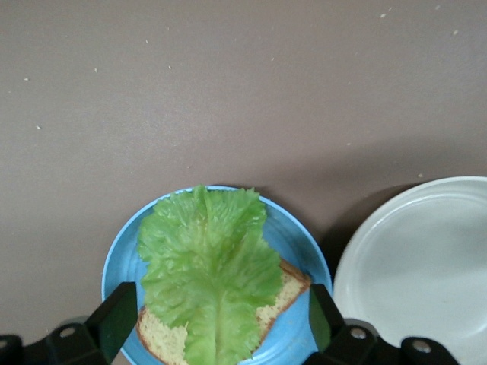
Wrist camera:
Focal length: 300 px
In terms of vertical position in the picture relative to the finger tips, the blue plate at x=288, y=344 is further down.
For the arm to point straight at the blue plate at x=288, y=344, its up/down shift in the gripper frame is 0.101 metres down.
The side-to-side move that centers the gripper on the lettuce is 0.014 metres left.
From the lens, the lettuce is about 0.243 metres away.
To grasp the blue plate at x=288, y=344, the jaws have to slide right.
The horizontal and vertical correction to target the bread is 0.062 metres left and 0.093 metres down.
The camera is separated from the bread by 0.262 metres.
